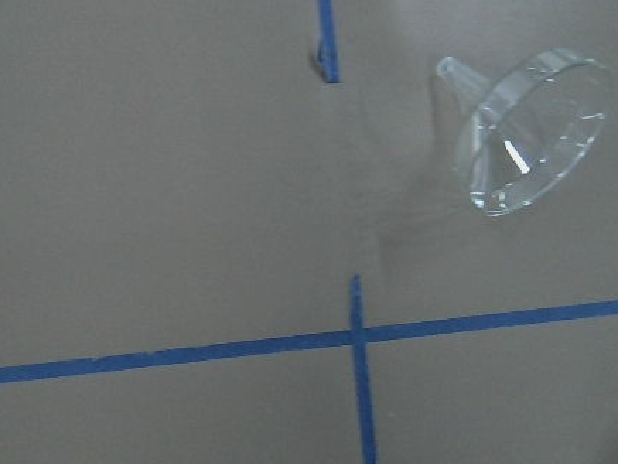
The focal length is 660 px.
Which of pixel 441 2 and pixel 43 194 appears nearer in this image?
pixel 43 194

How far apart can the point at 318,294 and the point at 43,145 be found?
20.4 cm

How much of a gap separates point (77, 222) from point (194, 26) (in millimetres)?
157

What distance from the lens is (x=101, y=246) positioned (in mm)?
421

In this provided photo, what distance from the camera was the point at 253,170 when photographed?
1.451 ft

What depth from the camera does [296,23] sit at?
46.6 cm

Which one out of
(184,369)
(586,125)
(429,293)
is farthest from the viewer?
(586,125)

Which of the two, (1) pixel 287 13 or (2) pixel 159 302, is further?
(1) pixel 287 13

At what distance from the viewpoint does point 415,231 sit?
1.465 ft

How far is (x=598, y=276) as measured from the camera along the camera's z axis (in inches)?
17.90

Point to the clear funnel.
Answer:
[535,128]

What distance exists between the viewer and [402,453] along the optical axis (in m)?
0.417

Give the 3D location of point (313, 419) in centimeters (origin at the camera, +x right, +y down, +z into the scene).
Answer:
(0.3, 11.9, 41.5)

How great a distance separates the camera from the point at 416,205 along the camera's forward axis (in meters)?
0.450

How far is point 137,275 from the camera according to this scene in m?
0.420

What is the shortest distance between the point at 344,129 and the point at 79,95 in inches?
7.01

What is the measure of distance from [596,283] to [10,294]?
15.25 inches

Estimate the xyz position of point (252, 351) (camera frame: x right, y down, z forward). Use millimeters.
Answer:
(-36, 77, 419)
